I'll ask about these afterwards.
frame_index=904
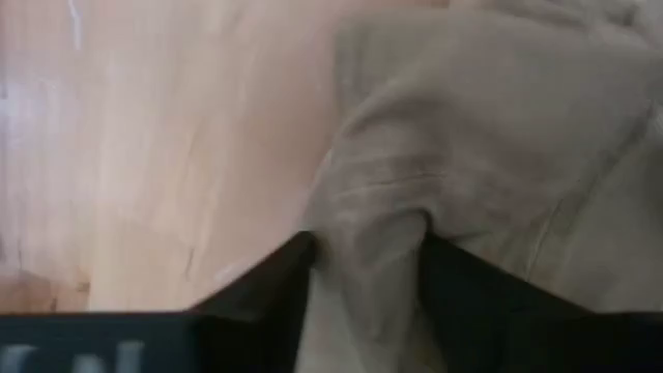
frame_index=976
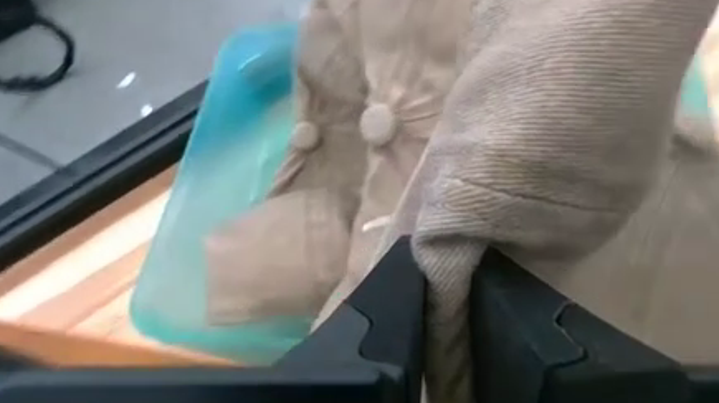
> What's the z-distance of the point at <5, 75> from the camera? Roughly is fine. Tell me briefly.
The depth is 183 cm.
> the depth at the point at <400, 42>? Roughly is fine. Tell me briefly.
Roughly 19 cm.
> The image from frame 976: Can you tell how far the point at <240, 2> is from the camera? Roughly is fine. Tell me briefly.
187 cm from the camera.
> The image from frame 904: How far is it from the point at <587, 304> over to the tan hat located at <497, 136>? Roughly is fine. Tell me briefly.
I get 6 cm.
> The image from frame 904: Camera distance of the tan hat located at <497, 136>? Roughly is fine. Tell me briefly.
Roughly 9 cm from the viewpoint.
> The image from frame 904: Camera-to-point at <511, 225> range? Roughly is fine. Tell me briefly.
Around 10 cm.
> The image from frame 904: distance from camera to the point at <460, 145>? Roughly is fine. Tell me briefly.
Depth: 9 cm.
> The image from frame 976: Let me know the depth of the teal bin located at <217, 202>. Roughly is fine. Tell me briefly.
Estimated at 34 cm.
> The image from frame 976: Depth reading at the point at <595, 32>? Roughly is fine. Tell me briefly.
Estimated at 8 cm.
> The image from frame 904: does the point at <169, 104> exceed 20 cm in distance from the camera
nope
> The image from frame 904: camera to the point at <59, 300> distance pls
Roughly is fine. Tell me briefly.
It's about 15 cm away.
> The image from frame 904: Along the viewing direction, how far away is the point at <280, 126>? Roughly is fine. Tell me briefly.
Estimated at 10 cm.
